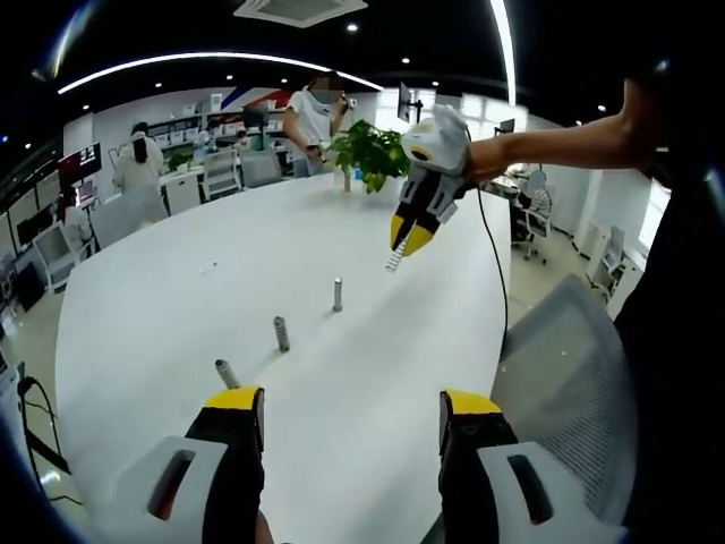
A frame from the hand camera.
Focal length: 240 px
Prompt: Now determine: point (x=491, y=305) or point (x=250, y=400), which is farther from the camera?
Response: point (x=491, y=305)

Prompt: Which is further off, point (x=320, y=381) or point (x=255, y=149)?
Response: point (x=255, y=149)

Prompt: How far into the scene is point (x=520, y=185), counting from the camera in mm? Just the number.
Response: 2408

Prompt: point (x=522, y=253) further from lens than point (x=387, y=459)
Yes or no?
Response: yes

Prompt: Estimate how far point (x=255, y=149) lies from point (x=250, y=400) in the physical scene. Measure in mm. Just the number.
Response: 4485

